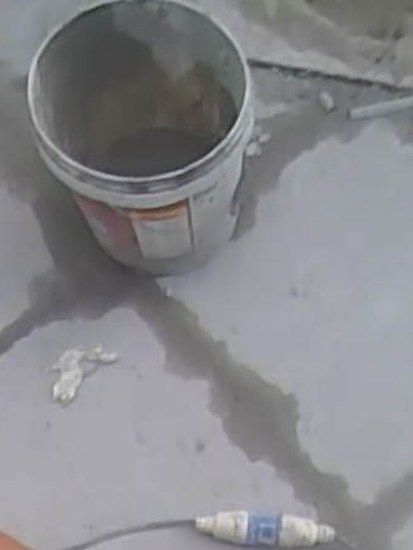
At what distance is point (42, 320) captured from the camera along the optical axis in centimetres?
132.4

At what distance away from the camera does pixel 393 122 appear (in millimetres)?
1368

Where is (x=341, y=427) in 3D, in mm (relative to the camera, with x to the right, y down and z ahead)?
(198, 223, 1221)

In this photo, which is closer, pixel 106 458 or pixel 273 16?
pixel 106 458

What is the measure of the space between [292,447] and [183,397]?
0.181 meters

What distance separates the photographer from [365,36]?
138.4 centimetres

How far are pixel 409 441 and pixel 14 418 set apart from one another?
1.936 ft

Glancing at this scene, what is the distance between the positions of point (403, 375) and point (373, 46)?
51.2 centimetres

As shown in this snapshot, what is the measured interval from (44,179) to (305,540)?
68.9cm

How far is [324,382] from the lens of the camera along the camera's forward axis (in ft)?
4.075

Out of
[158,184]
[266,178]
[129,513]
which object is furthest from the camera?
[266,178]

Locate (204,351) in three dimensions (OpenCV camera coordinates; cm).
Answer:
(-0.3, 11.7, 128.0)

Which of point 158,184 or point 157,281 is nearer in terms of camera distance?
point 158,184

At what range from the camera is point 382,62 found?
1378 millimetres

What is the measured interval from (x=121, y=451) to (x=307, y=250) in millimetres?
412

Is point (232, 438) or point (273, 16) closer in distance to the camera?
point (232, 438)

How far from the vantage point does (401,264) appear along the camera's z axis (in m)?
1.290

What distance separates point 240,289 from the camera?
1291 millimetres

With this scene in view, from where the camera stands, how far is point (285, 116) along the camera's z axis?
1.385 meters

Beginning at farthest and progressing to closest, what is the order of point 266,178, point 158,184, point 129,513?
1. point 266,178
2. point 129,513
3. point 158,184

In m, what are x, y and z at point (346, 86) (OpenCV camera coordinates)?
(0.218, -0.285, 1.384)

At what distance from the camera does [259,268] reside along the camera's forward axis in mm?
1301

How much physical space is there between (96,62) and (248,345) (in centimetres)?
44.1
